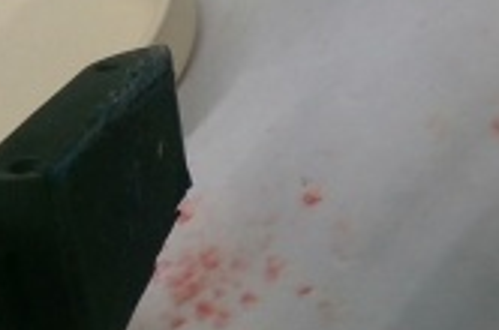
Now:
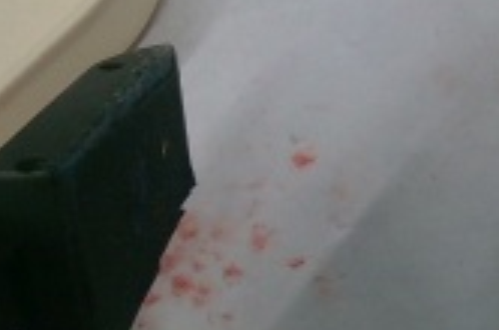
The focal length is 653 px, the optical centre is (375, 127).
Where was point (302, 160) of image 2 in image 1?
[310, 199]
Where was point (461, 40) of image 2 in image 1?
[451, 92]
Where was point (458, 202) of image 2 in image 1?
[446, 236]
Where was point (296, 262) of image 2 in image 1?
[304, 290]
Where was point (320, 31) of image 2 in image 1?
[328, 85]
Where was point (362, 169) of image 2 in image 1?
[363, 207]
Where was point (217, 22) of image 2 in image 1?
[239, 77]
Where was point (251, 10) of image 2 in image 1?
[268, 66]
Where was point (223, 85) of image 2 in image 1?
[244, 133]
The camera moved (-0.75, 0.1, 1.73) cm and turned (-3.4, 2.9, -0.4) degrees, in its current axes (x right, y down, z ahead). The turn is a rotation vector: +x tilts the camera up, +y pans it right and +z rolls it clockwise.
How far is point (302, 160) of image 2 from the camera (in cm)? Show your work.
Match in image 1: (310, 199)
Lens distortion: small
With the camera's turn undone = (310, 199) rotated by (3.4, -2.9, 0.4) degrees = (276, 160)
Parallax in x = 276 − 302 = -26 px
Pixels from centre = 276 − 375 = -99 px
Depth = (focal length × move right − pixels from centre × move ahead) ÷ parallax = (653 × (-0.75) − (-99) × 1.73) ÷ (-26) = (-489.75 − (-171.27)) ÷ (-26) = -318.48 ÷ (-26) = 12.2 cm
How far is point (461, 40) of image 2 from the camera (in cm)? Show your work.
Match in image 1: (451, 92)
Lens distortion: small
With the camera's turn undone = (451, 92) rotated by (3.4, -2.9, 0.4) degrees = (418, 54)
Parallax in x = 418 − 461 = -43 px
Pixels from centre = 418 − 375 = 43 px
Depth = (focal length × move right − pixels from centre × move ahead) ÷ parallax = (653 × (-0.75) − 43 × 1.73) ÷ (-43) = (-489.75 − 74.39) ÷ (-43) = -564.14 ÷ (-43) = 13.1 cm
